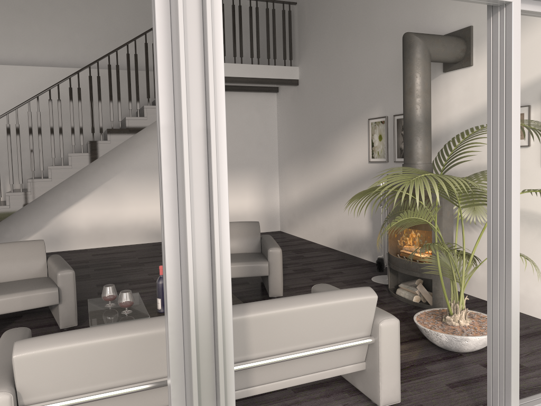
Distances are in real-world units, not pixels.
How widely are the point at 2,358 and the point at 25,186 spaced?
19.6 ft

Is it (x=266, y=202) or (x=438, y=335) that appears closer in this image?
(x=438, y=335)

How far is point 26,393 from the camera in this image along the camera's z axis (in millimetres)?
1995

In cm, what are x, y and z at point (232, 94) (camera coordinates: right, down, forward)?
(-70, -168, 873)

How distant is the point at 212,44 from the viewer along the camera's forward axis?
1639mm

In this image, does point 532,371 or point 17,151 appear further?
point 17,151

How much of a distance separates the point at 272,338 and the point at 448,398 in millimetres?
1206

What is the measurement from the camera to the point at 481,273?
461cm

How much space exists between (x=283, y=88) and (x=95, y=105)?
332 cm

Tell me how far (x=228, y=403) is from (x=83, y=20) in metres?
8.51

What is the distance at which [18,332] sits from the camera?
2.55 metres

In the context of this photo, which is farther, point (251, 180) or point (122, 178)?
point (251, 180)

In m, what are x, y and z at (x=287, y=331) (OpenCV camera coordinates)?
(0.09, 0.76, 2.43)

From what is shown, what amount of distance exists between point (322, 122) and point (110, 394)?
19.2 feet

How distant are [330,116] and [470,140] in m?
4.10

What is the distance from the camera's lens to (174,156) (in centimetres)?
173

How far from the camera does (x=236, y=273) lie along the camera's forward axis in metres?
4.65

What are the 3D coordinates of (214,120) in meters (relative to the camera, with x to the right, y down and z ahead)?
(-0.20, -0.23, 1.65)

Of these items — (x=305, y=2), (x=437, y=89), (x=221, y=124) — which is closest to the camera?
(x=221, y=124)

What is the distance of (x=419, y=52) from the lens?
4417 millimetres

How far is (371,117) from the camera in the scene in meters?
6.19

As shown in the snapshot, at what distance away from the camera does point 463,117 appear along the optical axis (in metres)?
4.73

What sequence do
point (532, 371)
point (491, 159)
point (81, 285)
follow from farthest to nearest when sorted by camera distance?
point (81, 285) > point (532, 371) > point (491, 159)
